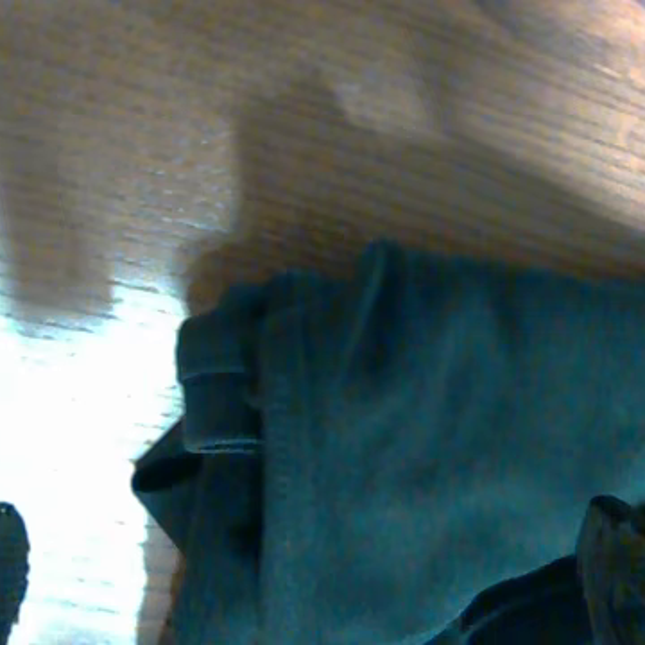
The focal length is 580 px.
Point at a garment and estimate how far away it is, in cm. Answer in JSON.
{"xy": [432, 396], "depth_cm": 13.7}
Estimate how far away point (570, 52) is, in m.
0.141
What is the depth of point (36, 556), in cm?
16.0
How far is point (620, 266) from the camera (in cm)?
16.4
